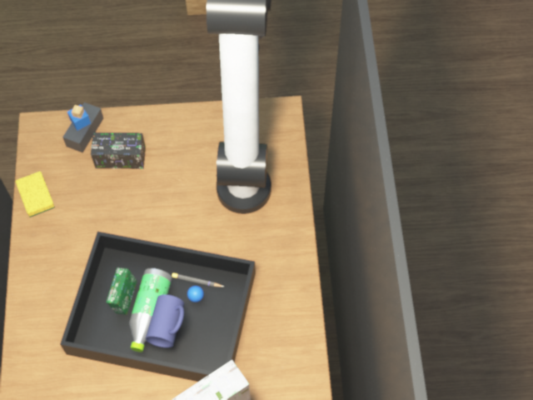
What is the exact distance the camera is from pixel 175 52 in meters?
3.521

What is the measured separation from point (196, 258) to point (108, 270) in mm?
229

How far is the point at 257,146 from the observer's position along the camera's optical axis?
2240 millimetres

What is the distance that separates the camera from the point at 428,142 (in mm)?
3322

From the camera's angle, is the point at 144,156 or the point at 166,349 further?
the point at 144,156

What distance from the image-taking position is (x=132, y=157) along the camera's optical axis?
7.922 ft

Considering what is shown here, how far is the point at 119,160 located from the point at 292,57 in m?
1.258

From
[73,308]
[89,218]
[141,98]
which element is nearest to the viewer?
[73,308]

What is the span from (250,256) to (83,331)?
449 mm

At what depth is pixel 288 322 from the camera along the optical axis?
225.8 centimetres

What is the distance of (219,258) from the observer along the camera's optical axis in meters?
2.262

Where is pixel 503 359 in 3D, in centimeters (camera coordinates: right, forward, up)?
(75.2, 293.9, -50.6)

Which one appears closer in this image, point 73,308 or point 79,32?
point 73,308

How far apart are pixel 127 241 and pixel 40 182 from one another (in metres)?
0.317

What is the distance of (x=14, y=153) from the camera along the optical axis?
3317 millimetres

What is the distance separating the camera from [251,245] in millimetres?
2357

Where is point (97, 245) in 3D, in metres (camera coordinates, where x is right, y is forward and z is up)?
(-0.417, 2.288, -0.112)
